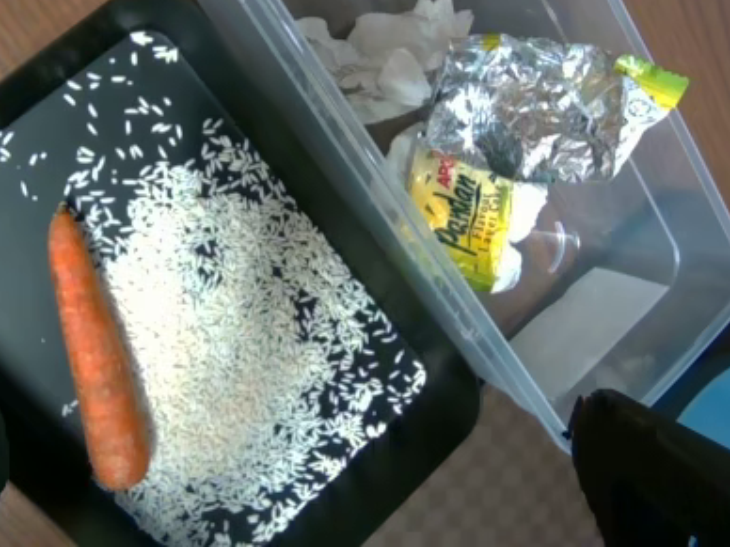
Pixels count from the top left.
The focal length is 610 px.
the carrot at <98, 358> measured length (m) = 0.13
